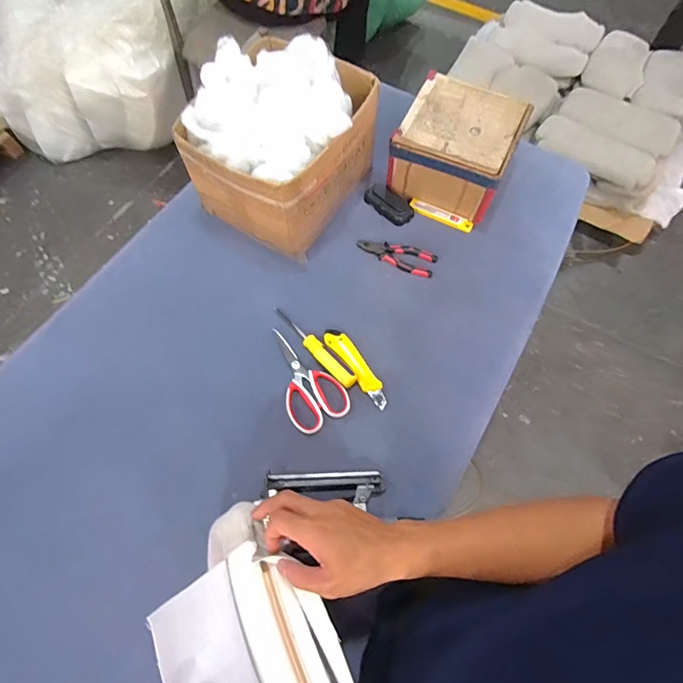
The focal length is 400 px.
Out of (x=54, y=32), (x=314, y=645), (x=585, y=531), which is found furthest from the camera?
(x=54, y=32)

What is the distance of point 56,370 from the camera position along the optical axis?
647 mm

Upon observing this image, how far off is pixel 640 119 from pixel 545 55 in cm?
55.9

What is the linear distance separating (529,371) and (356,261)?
38.20 inches

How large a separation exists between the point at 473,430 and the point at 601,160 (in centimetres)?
152.7

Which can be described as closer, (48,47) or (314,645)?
(314,645)

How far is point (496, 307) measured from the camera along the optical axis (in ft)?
2.454

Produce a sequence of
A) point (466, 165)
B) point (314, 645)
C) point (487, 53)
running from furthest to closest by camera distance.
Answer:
point (487, 53), point (466, 165), point (314, 645)

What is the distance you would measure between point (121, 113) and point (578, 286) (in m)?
1.924

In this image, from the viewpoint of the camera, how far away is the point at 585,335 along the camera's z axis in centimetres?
153.3

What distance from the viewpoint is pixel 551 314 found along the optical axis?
5.096 ft

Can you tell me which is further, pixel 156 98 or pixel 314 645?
pixel 156 98

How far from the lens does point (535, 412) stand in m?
1.414

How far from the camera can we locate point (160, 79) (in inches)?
60.27

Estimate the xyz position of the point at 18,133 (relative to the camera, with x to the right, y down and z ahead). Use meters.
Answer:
(-1.432, -0.922, 1.795)

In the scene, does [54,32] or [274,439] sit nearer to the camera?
[274,439]

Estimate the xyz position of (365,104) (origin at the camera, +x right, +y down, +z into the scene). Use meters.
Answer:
(0.042, -0.412, 0.703)

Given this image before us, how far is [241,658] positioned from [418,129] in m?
0.842

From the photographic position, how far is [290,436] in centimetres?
65.8

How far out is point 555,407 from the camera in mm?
1425

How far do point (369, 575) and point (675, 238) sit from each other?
2.012 metres

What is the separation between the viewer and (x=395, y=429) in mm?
667

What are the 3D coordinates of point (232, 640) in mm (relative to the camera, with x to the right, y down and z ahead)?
(-116, 317, 428)
